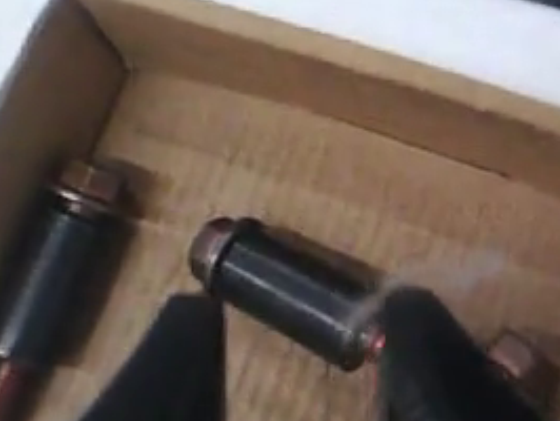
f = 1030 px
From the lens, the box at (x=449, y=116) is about 8.1 in away.
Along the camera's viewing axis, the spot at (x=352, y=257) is 9.3 in out.
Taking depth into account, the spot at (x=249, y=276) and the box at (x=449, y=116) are 2.1 in apart.
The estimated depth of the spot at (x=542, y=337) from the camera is 8.8 in.
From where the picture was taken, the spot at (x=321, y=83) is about 8.6 in away.
